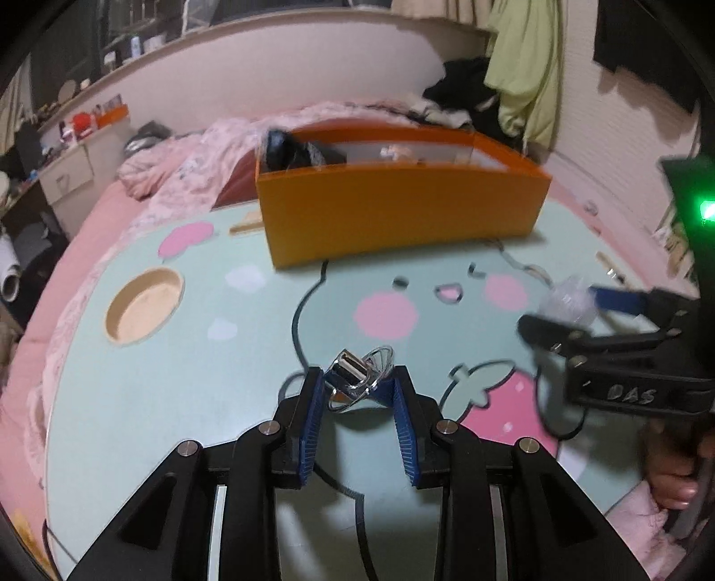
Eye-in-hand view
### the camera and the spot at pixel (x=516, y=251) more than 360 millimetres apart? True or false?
False

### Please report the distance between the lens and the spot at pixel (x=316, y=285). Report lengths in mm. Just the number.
173

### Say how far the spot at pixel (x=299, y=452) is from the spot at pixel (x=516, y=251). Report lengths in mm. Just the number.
224

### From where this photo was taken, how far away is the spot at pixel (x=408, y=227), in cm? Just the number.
18.2

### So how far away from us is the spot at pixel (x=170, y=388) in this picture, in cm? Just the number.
12.0

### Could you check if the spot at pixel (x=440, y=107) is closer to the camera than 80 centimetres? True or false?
False

